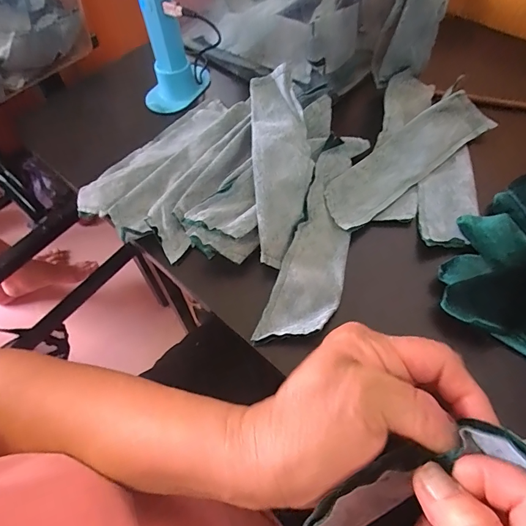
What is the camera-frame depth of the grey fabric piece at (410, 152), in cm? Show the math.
Opposite edges: (331, 215), (474, 105)
Physical size across the view ≈ 16.5 cm
Size in pixels = √((474 − 331)² + (215 − 105)²) = 180 px
Focal length ≈ 400 px
Depth = focal length × physical size ÷ size in pixels = 400 × 16.5 ÷ 180 = 36.7 cm
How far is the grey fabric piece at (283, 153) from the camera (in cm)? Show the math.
Opposite edges: (261, 77), (279, 268)
Physical size across the view ≈ 16.4 cm
Size in pixels = √((279 − 261)² + (268 − 77)²) = 192 px
Depth = focal length × physical size ÷ size in pixels = 400 × 16.4 ÷ 192 = 34.2 cm
